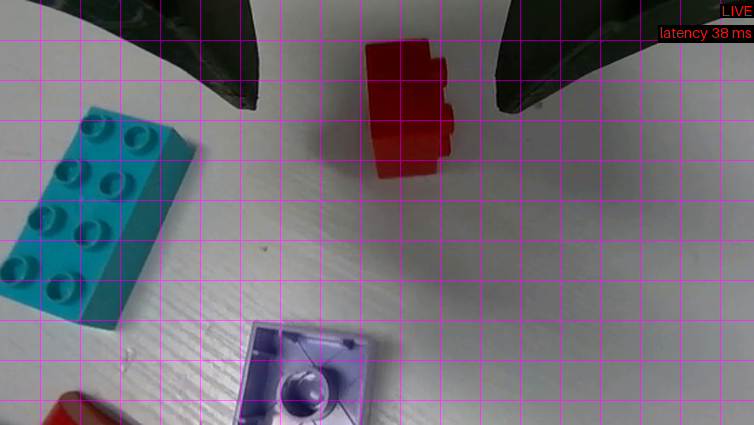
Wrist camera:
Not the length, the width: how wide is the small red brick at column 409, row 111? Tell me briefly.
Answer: Approximately 23 millimeters.
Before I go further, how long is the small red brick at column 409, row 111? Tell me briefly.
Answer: It's about 42 millimeters long.
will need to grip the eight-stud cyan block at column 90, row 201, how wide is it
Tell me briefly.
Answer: Probably around 36 millimeters.
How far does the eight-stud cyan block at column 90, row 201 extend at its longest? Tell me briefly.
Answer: Looks like 61 millimeters.
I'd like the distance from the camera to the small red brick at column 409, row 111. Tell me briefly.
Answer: 151 millimeters, roughly.
